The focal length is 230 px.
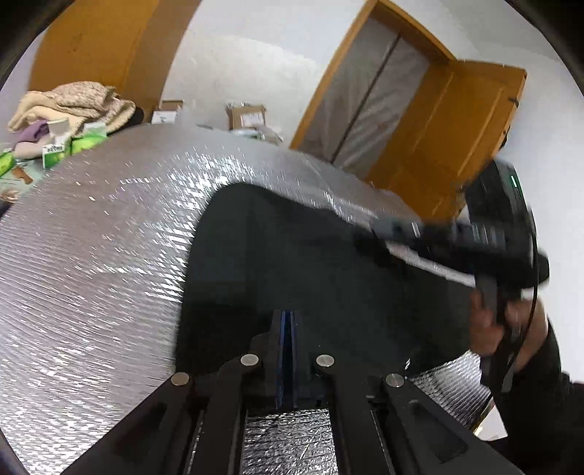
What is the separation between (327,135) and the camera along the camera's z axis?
1633mm

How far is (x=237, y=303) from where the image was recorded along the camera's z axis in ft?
0.44

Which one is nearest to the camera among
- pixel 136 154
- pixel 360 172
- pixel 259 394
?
pixel 259 394

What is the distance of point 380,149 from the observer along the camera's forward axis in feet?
5.75

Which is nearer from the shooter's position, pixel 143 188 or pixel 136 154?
pixel 143 188

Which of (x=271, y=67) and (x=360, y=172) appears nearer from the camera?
(x=271, y=67)

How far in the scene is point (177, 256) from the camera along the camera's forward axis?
0.17 meters

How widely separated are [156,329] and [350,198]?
0.45m

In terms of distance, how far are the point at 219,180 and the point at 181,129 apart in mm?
302

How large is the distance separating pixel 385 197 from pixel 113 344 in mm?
742

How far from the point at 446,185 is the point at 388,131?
3.000 ft

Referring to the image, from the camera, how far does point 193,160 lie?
1.027 feet

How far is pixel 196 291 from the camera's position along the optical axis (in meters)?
0.15

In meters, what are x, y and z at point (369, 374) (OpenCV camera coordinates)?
(0.028, 0.043, 0.069)

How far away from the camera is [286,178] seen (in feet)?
1.30

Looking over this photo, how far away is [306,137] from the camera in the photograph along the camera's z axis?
1.61 meters

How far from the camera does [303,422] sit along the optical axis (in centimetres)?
10.8

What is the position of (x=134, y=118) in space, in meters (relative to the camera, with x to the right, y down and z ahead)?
(-0.568, -0.499, 0.555)

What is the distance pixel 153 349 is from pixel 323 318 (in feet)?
0.36

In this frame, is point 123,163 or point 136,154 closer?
point 123,163

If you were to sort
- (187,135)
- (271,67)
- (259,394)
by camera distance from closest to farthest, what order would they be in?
1. (259,394)
2. (187,135)
3. (271,67)

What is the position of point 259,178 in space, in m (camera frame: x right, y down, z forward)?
(-0.050, -0.127, 0.351)

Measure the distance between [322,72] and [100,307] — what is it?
1585mm
